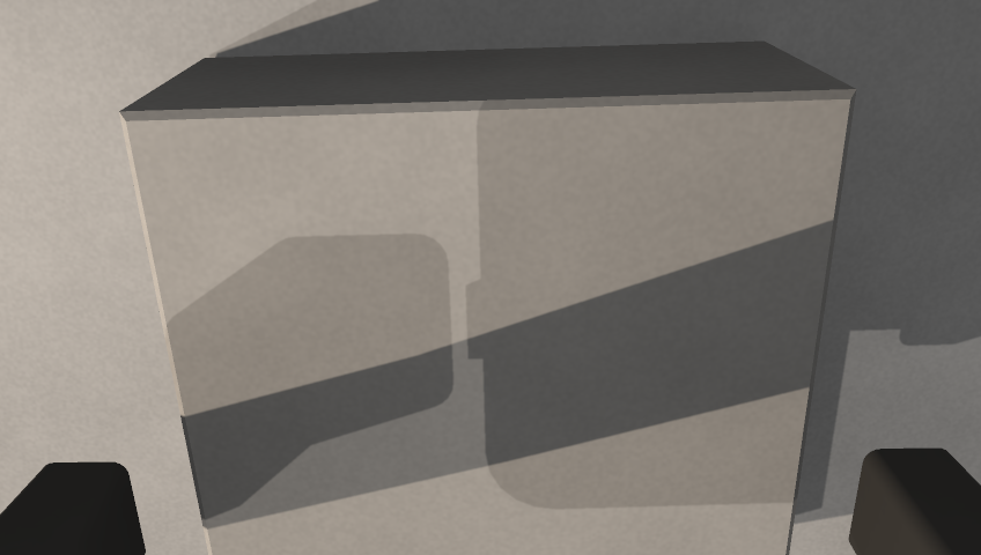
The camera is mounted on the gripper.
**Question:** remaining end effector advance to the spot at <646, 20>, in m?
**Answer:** about 0.035 meters

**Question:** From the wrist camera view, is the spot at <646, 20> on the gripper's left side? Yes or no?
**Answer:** no

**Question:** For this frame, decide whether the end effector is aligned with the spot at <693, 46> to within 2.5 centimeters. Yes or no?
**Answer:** no

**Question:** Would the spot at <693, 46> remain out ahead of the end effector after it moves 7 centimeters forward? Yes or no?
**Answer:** no

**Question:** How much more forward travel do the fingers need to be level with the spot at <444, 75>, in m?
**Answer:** about 0.017 meters

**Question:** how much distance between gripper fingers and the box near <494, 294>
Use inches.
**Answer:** about 1.0 inches

